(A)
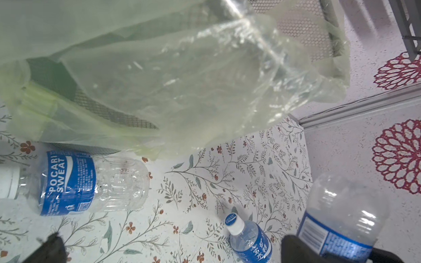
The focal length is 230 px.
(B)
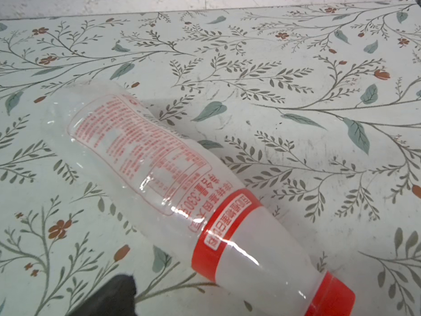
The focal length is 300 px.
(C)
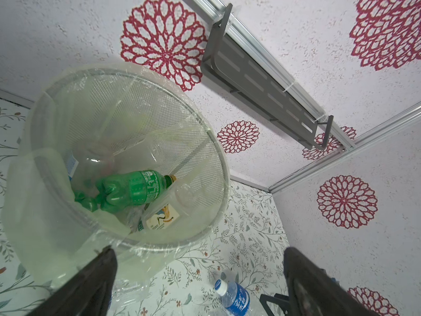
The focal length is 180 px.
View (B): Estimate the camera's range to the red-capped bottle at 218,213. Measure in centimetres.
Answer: 15.8
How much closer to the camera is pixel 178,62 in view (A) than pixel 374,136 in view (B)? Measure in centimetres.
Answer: 13.5
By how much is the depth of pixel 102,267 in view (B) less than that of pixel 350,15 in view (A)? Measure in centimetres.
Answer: 34.7
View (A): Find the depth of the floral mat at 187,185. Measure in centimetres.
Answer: 40.4
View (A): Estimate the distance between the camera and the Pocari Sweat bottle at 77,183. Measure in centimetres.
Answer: 21.7
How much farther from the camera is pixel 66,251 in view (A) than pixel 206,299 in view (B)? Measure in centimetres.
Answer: 6.7
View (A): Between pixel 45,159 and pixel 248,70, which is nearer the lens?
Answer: pixel 248,70
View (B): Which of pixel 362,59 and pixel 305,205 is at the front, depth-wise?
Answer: pixel 305,205
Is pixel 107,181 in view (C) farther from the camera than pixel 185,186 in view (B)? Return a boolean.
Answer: True
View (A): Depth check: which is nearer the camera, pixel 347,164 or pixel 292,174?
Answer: pixel 292,174
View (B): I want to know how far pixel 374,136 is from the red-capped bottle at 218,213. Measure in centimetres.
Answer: 15.4
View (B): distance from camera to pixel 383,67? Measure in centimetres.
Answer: 27.8
